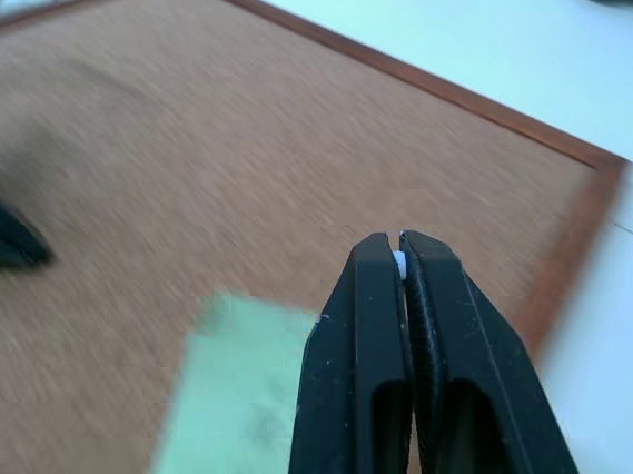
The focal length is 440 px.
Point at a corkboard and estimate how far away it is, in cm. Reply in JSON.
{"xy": [198, 142], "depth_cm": 22.9}
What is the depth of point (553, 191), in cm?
22.0
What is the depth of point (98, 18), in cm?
31.4
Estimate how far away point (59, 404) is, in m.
0.141
